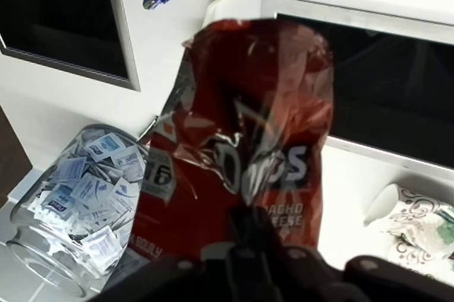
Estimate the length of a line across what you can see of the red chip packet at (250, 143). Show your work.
Actual size ≈ 6.6 cm
Endpoints: (153, 133), (320, 151)
Size in the image = sqrt((320 - 153)^2 + (151 - 133)^2) = 168 px
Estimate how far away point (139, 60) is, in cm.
61.5
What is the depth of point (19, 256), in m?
0.797
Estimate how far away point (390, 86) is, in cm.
45.5
